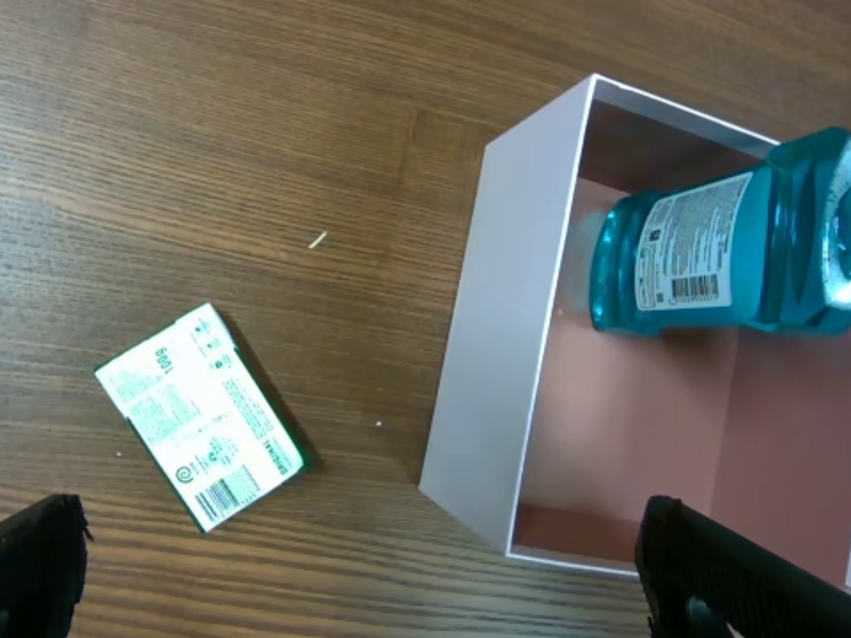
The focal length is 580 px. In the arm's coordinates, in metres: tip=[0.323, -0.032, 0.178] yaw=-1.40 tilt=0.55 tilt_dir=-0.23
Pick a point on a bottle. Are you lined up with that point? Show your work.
Bottle: pixel (759, 248)
Where the gripper would land: (273, 410)
Error right in the image ~ 0.179 m
Error up in the image ~ 0.070 m
Image right, in the arm's axes = (cos(yaw), sin(yaw)) = (cos(-1.40), sin(-1.40)) = (0.170, -0.985)
Image up, in the arm's axes = (-sin(yaw), cos(yaw)) = (0.985, 0.170)
Move = error right * image right + error up * image up = 0.179 * (0.170, -0.985) + 0.070 * (0.985, 0.170) = (0.099, -0.164) m
Target = tip + move = (0.323, -0.032) + (0.099, -0.164) = (0.422, -0.196) m
Length of the move = sqrt(0.099**2 + (-0.164)**2) = 0.192 m
Lined up (within 0.02 m)? 0.192 >= 0.02, so no
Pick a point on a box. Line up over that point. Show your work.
Box: pixel (740, 422)
Where the gripper would land: (273, 410)
Error right in the image ~ 0.276 m
Error up in the image ~ -0.013 m
Image right, in the arm's axes = (cos(yaw), sin(yaw)) = (cos(-1.40), sin(-1.40)) = (0.170, -0.985)
Image up, in the arm's axes = (-sin(yaw), cos(yaw)) = (0.985, 0.170)
Move = error right * image right + error up * image up = 0.276 * (0.170, -0.985) + (-0.013) * (0.985, 0.170) = (0.034, -0.274) m
Target = tip + move = (0.323, -0.032) + (0.034, -0.274) = (0.357, -0.306) m
Length of the move = sqrt(0.034**2 + (-0.274)**2) = 0.276 m
Lined up already (within 0.02 m)? 0.276 >= 0.02, so no
